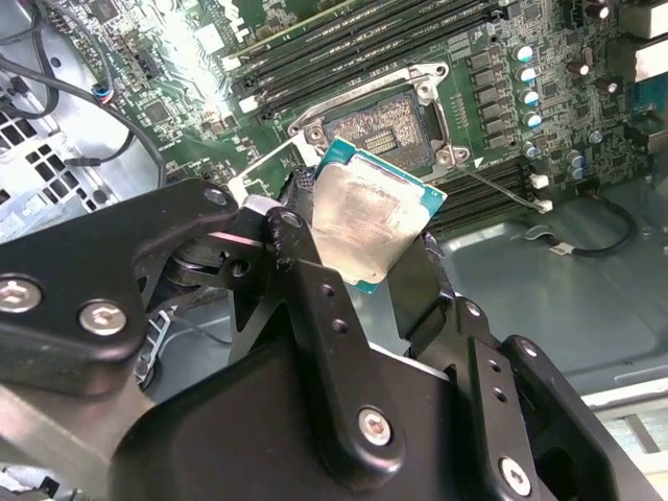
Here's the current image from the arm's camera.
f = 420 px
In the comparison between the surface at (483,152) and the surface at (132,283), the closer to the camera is the surface at (132,283).
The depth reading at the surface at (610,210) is 10.5 inches.
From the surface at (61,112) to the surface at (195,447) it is 11.6 inches.
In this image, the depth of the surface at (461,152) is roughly 10.6 inches.
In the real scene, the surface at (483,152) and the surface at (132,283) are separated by 9.8 inches, point to point.
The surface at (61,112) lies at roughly 10.7 inches from the camera.
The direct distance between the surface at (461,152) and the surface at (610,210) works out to 4.0 inches.
